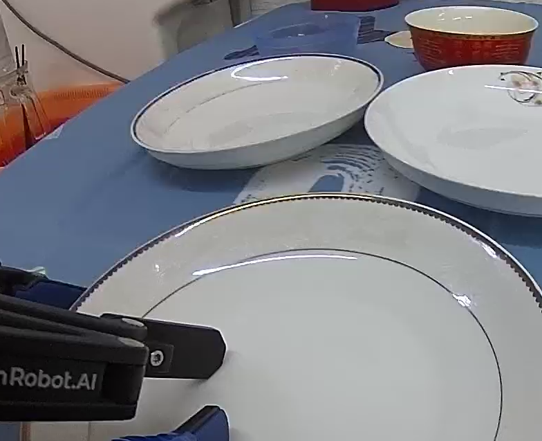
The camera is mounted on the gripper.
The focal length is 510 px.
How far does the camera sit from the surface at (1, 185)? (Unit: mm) Maybe 407 mm.
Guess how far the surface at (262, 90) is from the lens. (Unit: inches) 16.1 in, roughly.
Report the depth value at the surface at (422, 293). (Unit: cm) It's roughly 16.6 cm from the lens.
